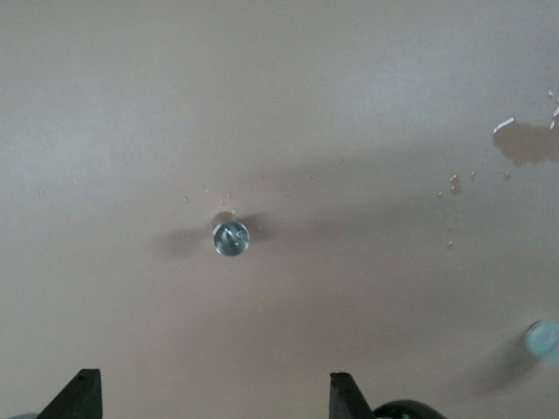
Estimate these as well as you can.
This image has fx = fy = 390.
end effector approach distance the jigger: 35.3 cm
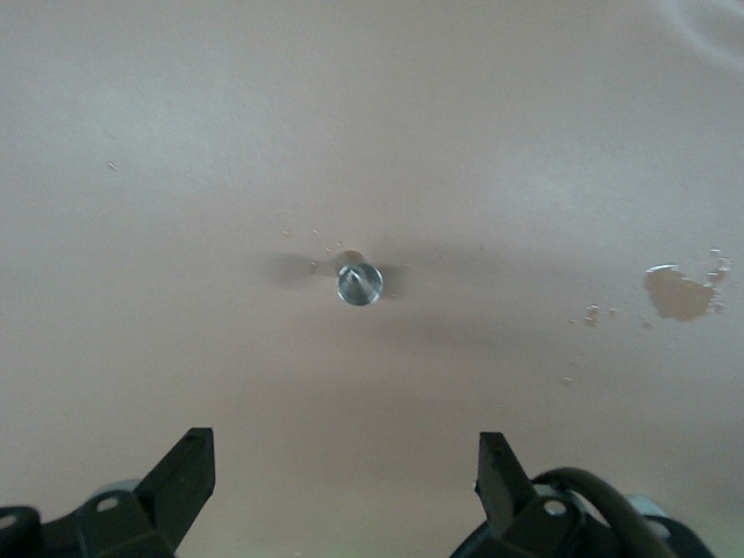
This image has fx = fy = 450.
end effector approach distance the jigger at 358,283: 32.8 cm
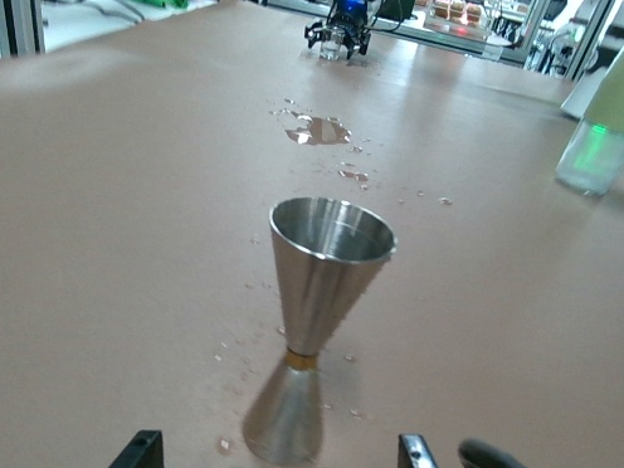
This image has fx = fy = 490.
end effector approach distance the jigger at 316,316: 2.4 cm
